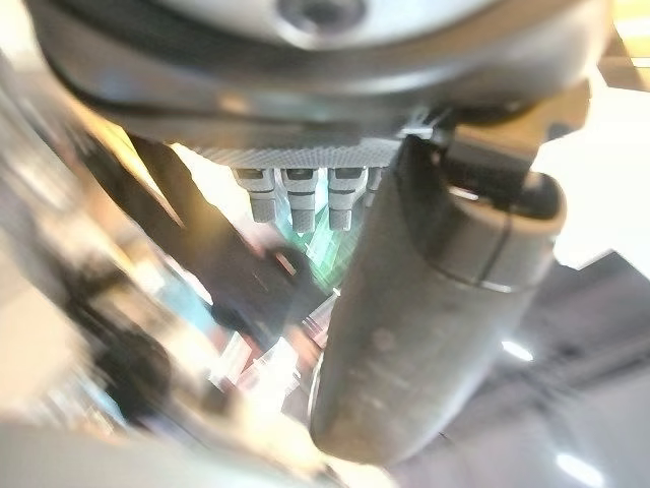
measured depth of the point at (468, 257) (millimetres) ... 48
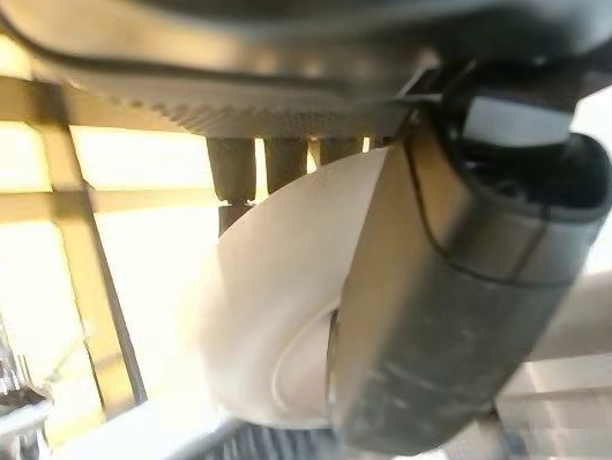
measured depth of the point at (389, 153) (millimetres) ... 66
